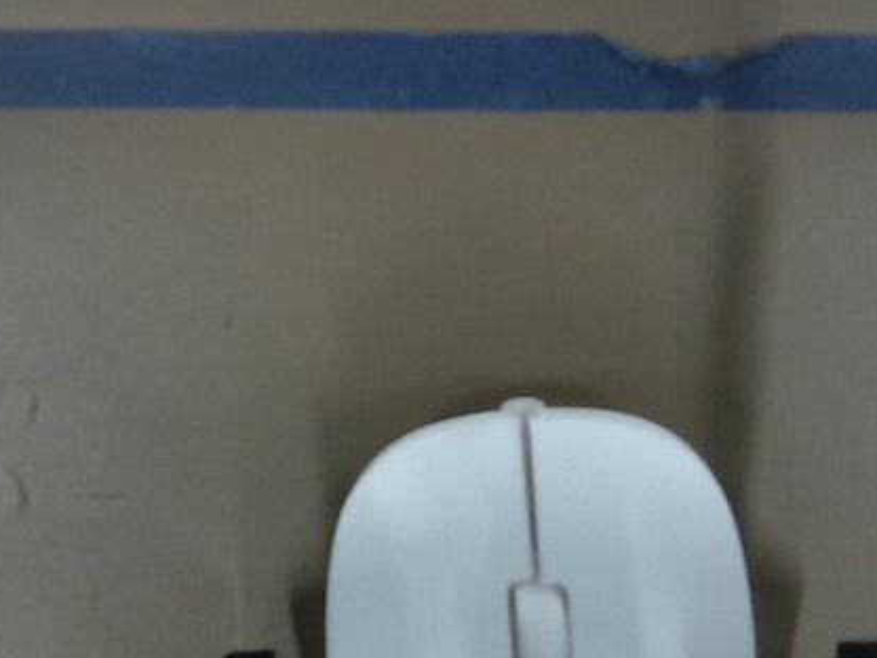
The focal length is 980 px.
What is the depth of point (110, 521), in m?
0.14
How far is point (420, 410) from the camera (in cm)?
14.0
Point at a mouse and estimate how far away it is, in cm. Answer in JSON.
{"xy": [542, 635], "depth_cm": 12.6}
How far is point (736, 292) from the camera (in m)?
0.14
